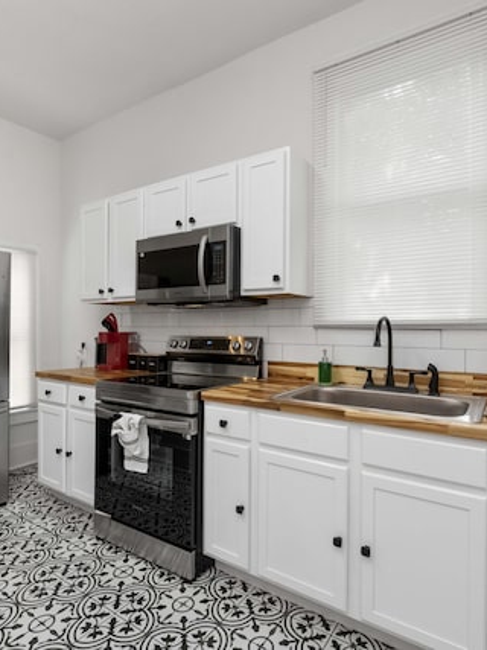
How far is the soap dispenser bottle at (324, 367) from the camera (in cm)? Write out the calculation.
Edges: (325, 349), (325, 384)
True size ~ 20.2 cm
Size in pixels = 384 - 349 = 35 px
Focal length ~ 420 px
Distance = focal length * true size / size in pixels = 420 * 20.2 / 35 = 242.4 cm
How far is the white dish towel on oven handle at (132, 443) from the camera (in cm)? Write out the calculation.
Edges: (129, 412), (131, 471)
True size ~ 31.9 cm
Size in pixels = sqrt((131 - 129)**2 + (471 - 412)**2) = 59 px
Distance = focal length * true size / size in pixels = 420 * 31.9 / 59 = 227.1 cm
